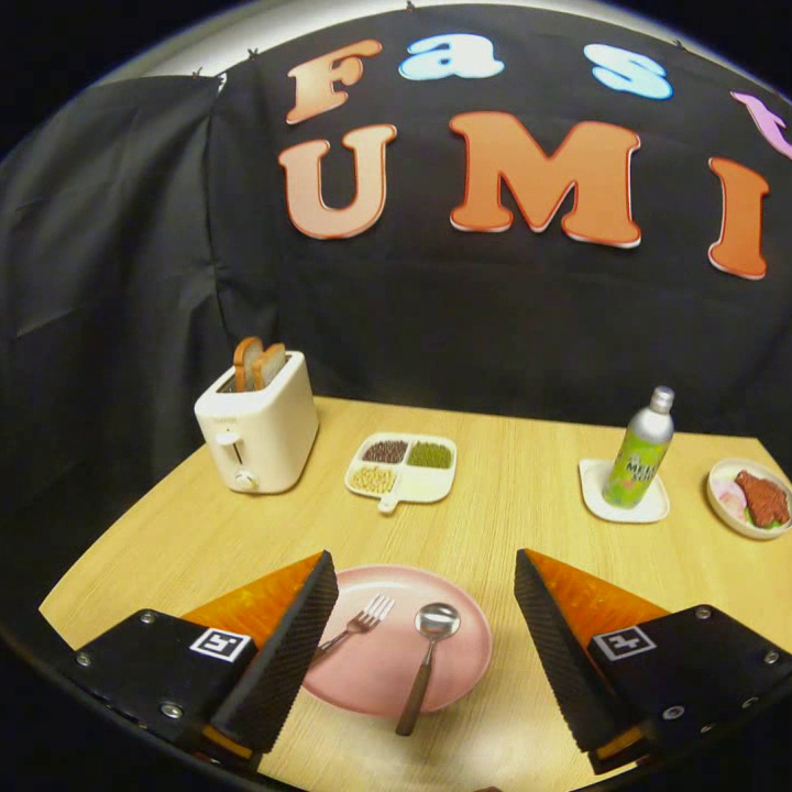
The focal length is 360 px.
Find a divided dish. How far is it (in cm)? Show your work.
Location: (400, 465)
Edge pixels: (347, 469), (453, 477)
Size in pixels = sqrt((453 - 347)^2 + (477 - 469)^2) = 106 px
Physical size ≈ 16.2 cm
Depth = focal length * physical size / size in pixels = 360 * 16.2 / 106 = 55.0 cm
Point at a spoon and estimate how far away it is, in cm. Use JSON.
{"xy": [424, 660], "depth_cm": 25.7}
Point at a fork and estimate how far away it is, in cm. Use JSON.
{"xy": [358, 623], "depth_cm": 29.7}
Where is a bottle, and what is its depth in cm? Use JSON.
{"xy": [640, 450], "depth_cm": 38.8}
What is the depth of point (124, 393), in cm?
71.2
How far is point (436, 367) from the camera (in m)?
0.78
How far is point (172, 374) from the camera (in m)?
0.79
